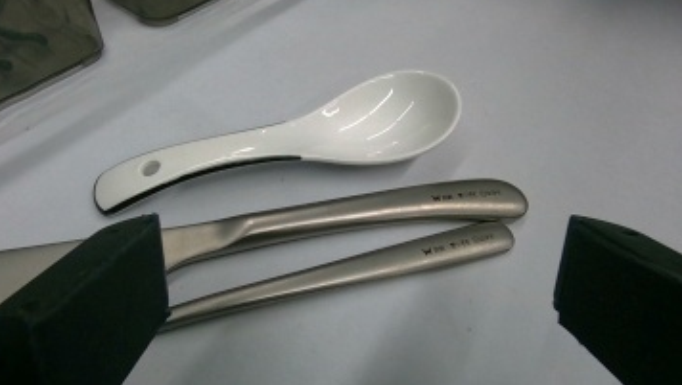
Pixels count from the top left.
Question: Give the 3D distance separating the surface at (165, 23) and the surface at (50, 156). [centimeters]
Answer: 8.8 cm.

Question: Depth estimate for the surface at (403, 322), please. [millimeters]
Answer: 128 mm.

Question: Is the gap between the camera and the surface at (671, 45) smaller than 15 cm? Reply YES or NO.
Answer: NO.

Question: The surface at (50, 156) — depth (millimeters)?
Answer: 141 mm.

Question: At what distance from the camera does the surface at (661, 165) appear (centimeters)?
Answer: 19.7 cm.

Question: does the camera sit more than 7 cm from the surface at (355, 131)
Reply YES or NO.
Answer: YES.

